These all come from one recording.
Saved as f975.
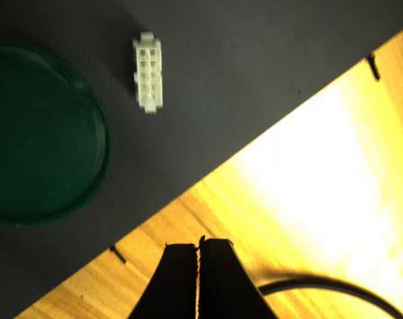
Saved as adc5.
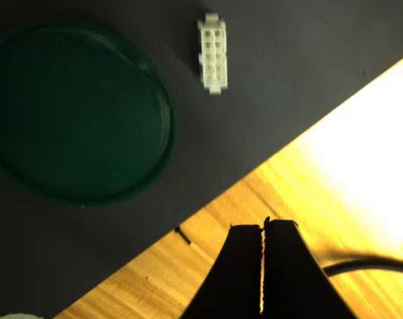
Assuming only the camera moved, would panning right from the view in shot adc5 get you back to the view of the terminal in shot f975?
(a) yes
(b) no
a
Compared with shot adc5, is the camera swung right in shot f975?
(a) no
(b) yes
b
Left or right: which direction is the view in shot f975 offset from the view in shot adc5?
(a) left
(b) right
b
